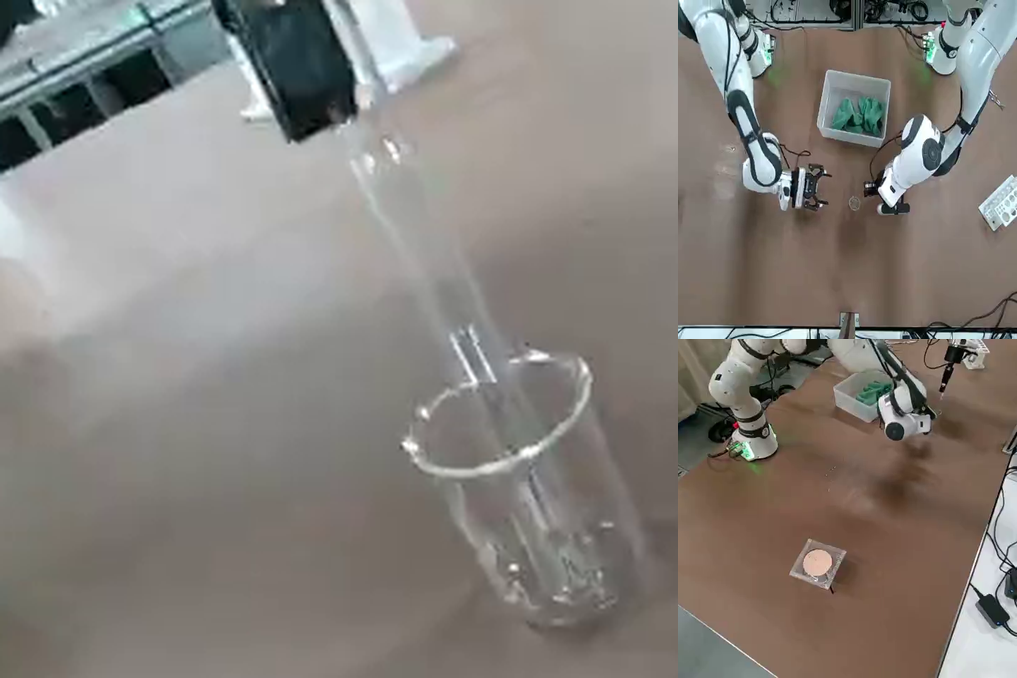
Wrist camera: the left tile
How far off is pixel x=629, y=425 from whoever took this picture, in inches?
11.9 inches
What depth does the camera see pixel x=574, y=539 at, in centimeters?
23.9 centimeters
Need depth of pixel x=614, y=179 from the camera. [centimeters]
46.8 centimeters
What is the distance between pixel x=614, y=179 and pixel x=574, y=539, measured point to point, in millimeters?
273 millimeters
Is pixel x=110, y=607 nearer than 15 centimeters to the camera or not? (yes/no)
No
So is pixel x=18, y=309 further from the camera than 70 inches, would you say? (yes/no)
No
